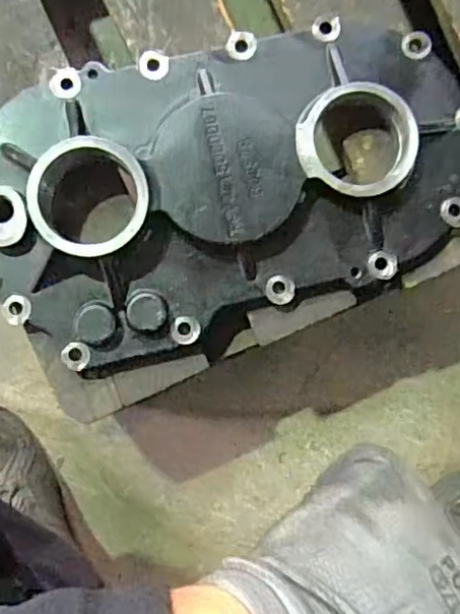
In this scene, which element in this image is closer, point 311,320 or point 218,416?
point 311,320

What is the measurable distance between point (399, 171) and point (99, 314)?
0.845ft

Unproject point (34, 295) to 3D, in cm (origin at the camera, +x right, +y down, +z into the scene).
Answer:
(-15.4, -0.9, 49.3)

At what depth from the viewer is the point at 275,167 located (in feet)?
1.577

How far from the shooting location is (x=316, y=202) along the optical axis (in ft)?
1.639

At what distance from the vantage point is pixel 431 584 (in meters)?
0.202

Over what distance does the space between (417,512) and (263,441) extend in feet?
1.424

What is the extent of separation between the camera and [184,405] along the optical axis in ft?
2.133

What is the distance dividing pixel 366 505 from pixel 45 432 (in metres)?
0.497

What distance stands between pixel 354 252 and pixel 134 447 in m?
0.309

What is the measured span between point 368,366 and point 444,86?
28.2 cm

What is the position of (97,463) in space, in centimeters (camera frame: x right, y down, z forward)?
(-13.5, 16.0, 64.3)

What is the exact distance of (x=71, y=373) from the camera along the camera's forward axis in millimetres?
504

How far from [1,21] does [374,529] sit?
1.578ft

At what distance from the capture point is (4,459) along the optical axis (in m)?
0.592

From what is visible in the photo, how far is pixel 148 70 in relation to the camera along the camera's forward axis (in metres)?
0.502

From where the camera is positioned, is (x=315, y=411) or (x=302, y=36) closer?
(x=302, y=36)

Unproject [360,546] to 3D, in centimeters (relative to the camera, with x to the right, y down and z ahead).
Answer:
(4.2, 7.6, 19.9)

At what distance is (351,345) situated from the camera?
25.75 inches

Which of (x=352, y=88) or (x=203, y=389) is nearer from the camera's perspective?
(x=352, y=88)

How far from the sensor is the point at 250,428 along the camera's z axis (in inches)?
25.66
